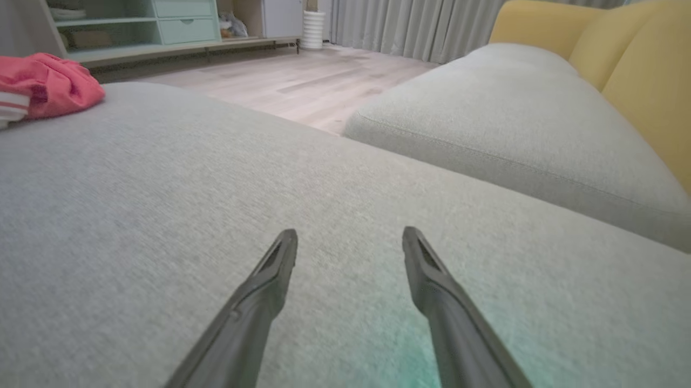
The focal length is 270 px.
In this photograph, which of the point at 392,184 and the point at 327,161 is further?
the point at 327,161

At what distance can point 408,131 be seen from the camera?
441 millimetres

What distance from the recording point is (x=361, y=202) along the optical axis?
180 millimetres

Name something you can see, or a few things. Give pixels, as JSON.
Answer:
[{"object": "yellow backrest", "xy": [648, 81]}]

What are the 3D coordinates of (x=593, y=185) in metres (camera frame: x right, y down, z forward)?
(0.337, -0.041, 0.349)

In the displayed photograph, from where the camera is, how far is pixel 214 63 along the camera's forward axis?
6.973ft

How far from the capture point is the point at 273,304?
8.2 centimetres

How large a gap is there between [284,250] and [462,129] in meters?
0.418

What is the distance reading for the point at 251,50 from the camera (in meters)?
2.659

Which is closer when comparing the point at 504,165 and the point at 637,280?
the point at 637,280

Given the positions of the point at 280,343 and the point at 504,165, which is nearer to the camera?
the point at 280,343

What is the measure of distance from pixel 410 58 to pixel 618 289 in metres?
3.710

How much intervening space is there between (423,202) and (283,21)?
291.3 cm

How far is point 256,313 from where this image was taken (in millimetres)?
73

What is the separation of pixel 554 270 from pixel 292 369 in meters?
0.150

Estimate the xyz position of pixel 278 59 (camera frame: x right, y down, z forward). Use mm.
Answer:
(-625, -1463, 2460)

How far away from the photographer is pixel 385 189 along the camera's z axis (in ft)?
0.656

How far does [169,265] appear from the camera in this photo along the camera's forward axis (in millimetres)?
126
